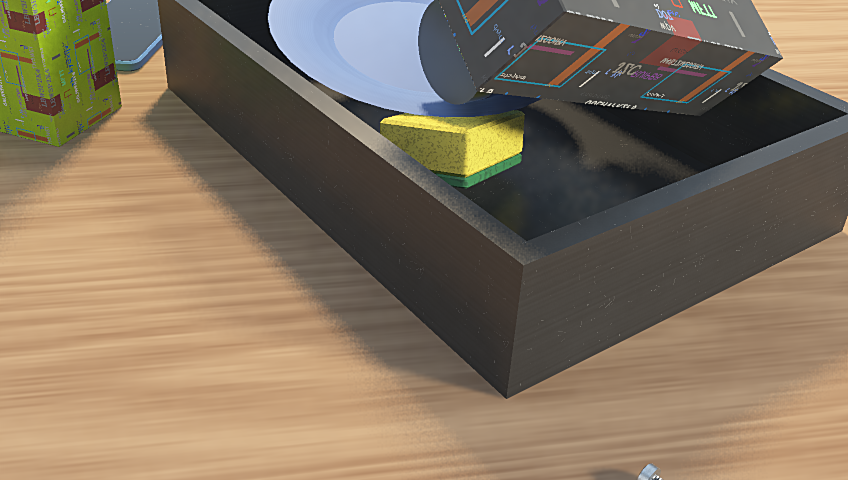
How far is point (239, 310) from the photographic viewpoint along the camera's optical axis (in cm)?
47.0

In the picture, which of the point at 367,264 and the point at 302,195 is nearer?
the point at 367,264

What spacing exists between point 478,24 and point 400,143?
0.108 m

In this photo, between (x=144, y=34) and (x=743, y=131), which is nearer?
(x=743, y=131)

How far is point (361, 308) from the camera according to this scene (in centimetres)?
47.6

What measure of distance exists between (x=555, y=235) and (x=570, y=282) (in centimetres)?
2.3

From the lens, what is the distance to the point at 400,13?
0.649m

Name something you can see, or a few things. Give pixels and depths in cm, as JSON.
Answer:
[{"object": "sponge", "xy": [459, 144], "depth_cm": 50.9}]

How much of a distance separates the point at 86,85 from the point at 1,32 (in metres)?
0.061

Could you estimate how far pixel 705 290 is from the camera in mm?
490

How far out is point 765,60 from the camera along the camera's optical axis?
528 millimetres

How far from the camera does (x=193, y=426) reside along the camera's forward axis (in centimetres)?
40.4

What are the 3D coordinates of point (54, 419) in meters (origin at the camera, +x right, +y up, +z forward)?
(-0.159, -0.077, 0.404)

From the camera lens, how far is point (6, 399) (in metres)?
0.412

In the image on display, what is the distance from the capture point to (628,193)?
576mm

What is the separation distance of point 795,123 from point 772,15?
0.353 meters

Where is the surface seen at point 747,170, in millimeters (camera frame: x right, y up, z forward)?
(158, 34, 459)
